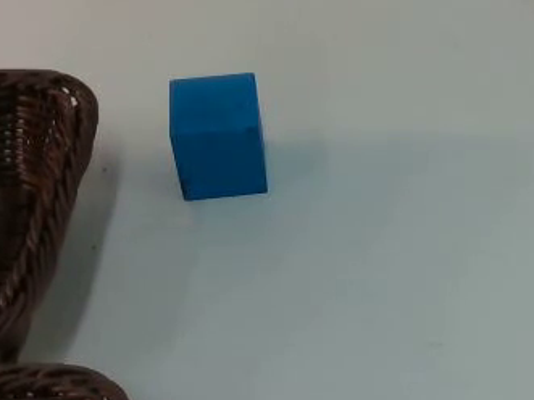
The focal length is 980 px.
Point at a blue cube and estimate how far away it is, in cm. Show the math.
Pixel: (212, 110)
Opposite edges: (211, 78), (221, 195)
Size in the image = sqrt((221 - 211)^2 + (195 - 78)^2) = 117 px
Physical size ≈ 6.6 cm
Depth = focal length * physical size / size in the image = 980 * 6.6 / 117 = 55.3 cm
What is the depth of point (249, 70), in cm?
65.4
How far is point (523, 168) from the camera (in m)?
0.580
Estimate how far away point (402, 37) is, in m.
0.671
